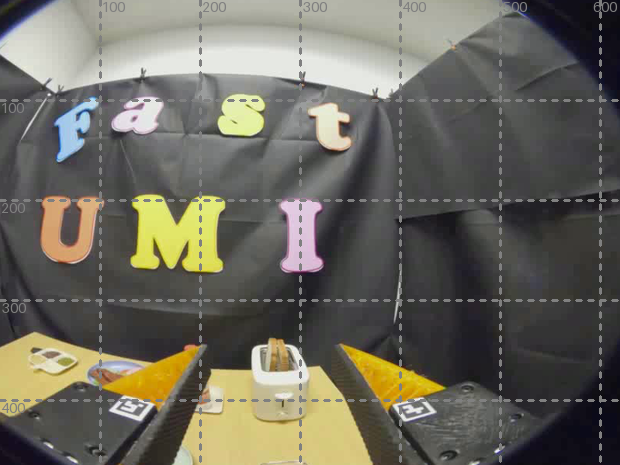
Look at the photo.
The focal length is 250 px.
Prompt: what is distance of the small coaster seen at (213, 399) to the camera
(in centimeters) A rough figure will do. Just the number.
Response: 47

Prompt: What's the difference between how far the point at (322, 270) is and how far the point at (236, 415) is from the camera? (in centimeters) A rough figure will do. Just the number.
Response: 51

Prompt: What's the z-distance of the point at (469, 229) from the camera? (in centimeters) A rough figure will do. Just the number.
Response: 66

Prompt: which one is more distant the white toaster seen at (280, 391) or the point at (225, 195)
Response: point at (225, 195)

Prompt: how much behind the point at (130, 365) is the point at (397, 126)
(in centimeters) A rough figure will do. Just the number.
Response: 51

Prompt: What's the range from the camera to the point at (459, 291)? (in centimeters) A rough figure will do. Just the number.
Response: 66

